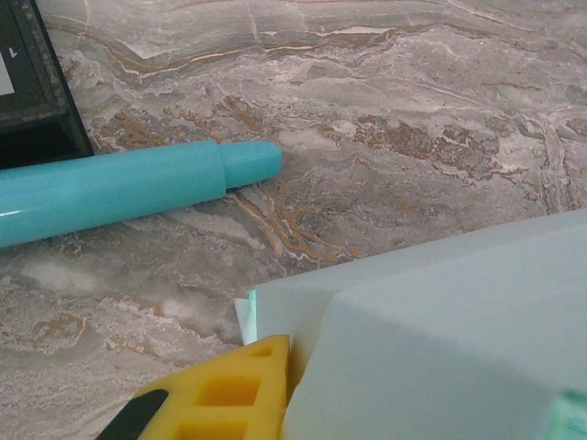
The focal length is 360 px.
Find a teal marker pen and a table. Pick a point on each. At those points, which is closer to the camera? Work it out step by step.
Teal marker pen: pixel (119, 188), depth ≈ 16.6 cm
Table: pixel (385, 119), depth ≈ 25.8 cm
Depths: 16.6 < 25.8
Closer to the camera: teal marker pen
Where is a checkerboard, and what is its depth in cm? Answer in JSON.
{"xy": [27, 83], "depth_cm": 15.9}
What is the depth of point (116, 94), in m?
0.212
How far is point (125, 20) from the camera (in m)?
0.230
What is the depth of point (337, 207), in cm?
22.5
